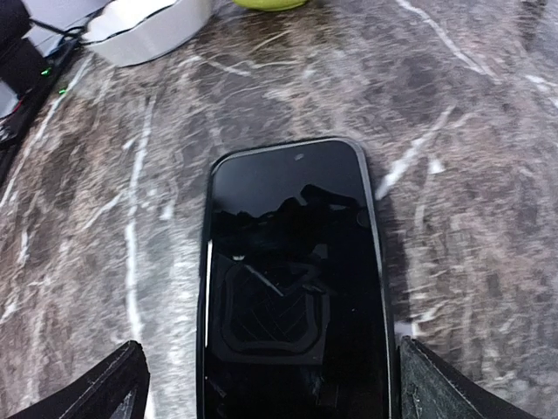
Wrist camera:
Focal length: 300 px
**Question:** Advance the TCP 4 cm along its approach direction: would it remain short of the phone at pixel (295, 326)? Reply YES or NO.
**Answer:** NO

